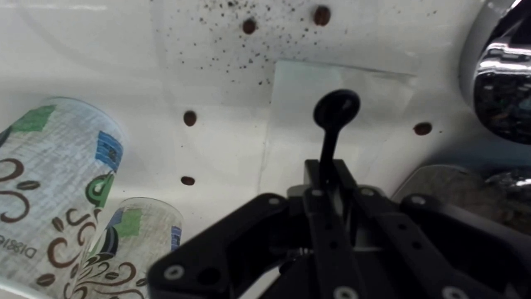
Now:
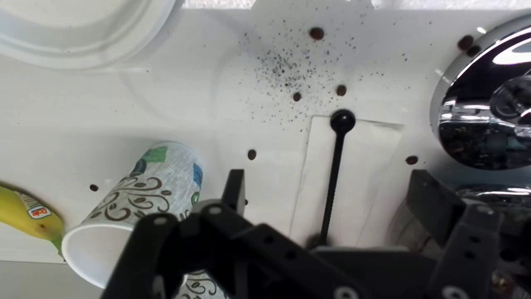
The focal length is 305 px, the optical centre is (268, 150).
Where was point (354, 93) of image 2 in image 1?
[343, 21]
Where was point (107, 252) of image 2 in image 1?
out of view
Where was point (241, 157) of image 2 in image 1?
[175, 122]
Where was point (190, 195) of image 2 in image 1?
[84, 184]
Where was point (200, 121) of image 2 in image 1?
[101, 66]
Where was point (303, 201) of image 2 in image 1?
[269, 181]
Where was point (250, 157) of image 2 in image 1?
[188, 122]
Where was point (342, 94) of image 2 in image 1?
[324, 22]
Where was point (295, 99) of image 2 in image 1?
[247, 30]
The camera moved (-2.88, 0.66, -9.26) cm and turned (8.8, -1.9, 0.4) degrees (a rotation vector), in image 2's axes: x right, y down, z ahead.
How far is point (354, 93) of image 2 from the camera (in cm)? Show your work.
In image 1: (343, 21)
Lens distortion: small
Corrected for the turn = (343, 21) rotated by (-8.8, 1.9, -0.4) degrees = (349, 72)
Shift in y = 72 - 93 = -21 px
Pixels from centre = 72 - 150 = -78 px
Depth = (focal length * move down - pixels from centre * move ahead) / shift = (305 * 0.66 - (-78) * (-9.26)) / (-21) = (201.3 - 722.28) / (-21) = -520.98 / (-21) = 24.8 cm
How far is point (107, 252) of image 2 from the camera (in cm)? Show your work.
In image 1: out of view, so can't triangulate
Depth ≈ 24.4 cm
